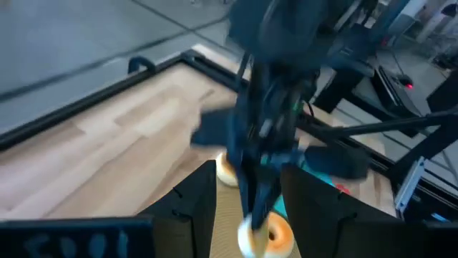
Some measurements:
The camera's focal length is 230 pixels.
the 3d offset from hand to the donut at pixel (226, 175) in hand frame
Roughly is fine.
left: 20 mm, down: 181 mm and forward: 301 mm

